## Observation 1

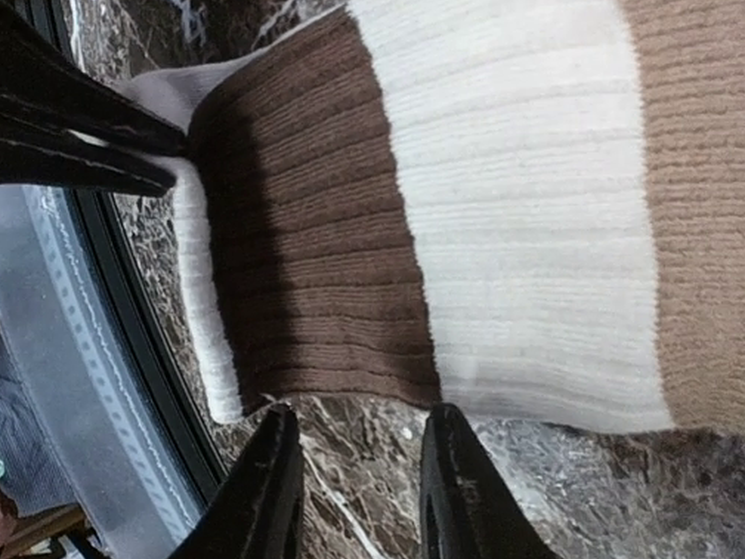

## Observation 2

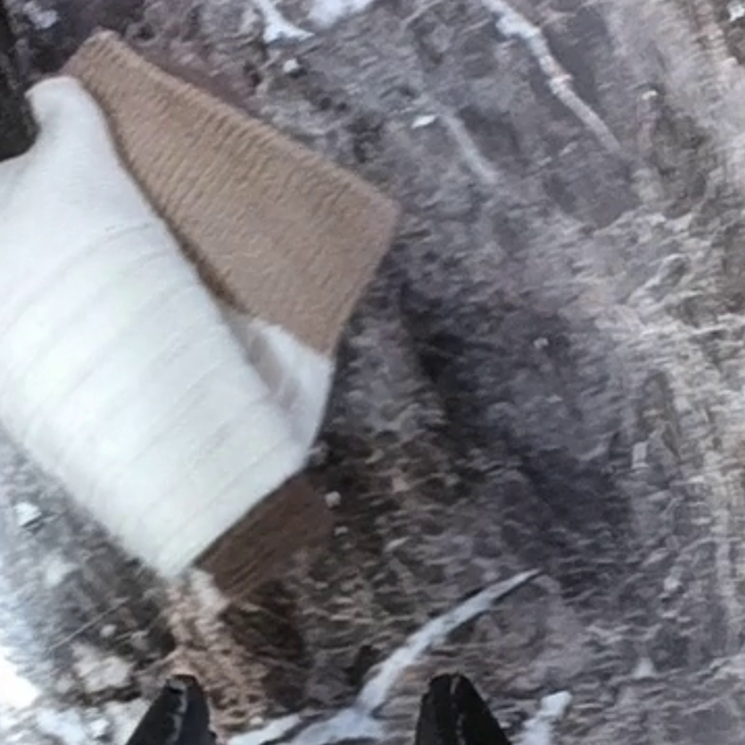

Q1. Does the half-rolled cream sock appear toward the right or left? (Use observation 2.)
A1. left

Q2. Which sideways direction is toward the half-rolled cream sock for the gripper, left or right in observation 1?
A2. right

